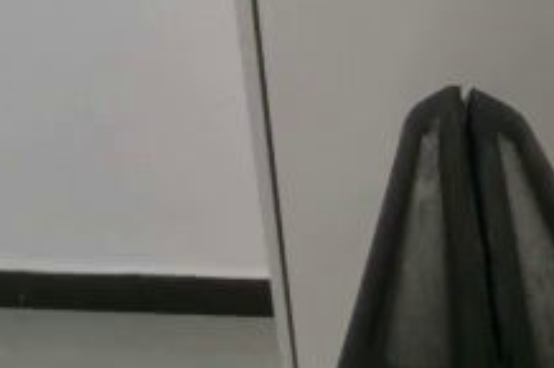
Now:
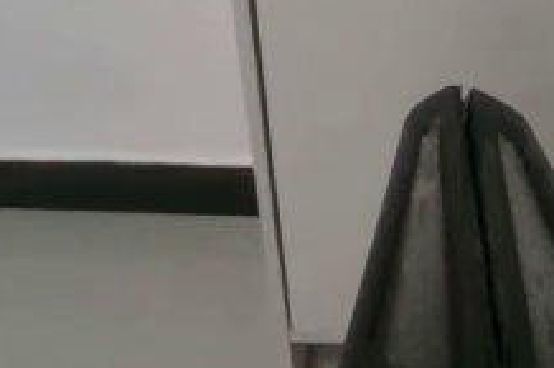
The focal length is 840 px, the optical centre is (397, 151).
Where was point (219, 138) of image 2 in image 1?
[237, 252]
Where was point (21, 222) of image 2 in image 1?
[65, 322]
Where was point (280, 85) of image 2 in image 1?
[303, 296]
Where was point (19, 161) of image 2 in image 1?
[64, 272]
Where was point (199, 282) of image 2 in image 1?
out of view
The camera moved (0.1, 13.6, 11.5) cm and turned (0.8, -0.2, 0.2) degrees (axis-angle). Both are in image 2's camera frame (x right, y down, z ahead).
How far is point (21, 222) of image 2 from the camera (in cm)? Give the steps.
Same point in image 1: (65, 322)
Lens distortion: small
Corrected for the turn = (65, 322) rotated by (-0.8, 0.2, -0.2) degrees = (68, 335)
Shift in y = 335 − 222 = 113 px
Pixels from centre = 335 − 151 = 184 px
Depth = (focal length × move down − pixels from centre × move ahead) / shift = (840 × 13.6 − 184 × 11.5) / 113 = (11424 − 2116) / 113 = 9308 / 113 = 82.4 cm
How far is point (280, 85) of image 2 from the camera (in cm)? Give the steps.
Same point in image 1: (303, 296)
Lens distortion: small
Corrected for the turn = (303, 296) rotated by (-0.8, 0.2, -0.2) degrees = (306, 308)
Shift in y = 308 − 85 = 223 px
Pixels from centre = 308 − 151 = 157 px
Depth = (focal length × move down − pixels from centre × move ahead) / shift = (840 × 13.6 − 157 × 11.5) / 223 = (11424 − 1805.5) / 223 = 9618.5 / 223 = 43.1 cm
